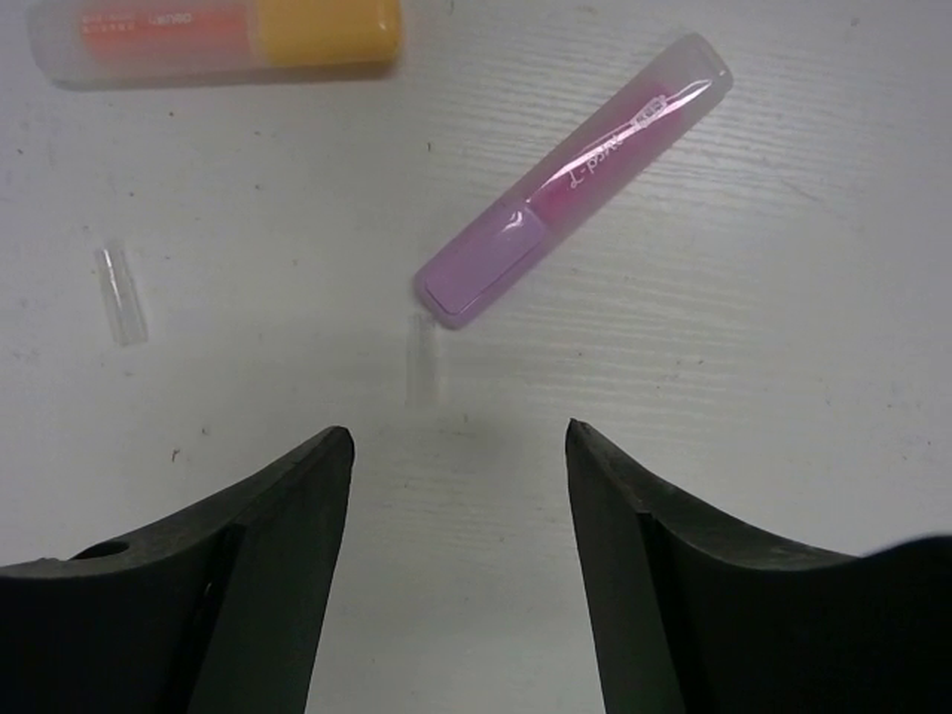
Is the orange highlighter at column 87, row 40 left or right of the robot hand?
left
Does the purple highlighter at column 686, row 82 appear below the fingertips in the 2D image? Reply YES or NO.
NO
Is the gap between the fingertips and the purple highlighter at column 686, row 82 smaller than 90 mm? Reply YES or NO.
NO
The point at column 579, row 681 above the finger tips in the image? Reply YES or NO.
NO
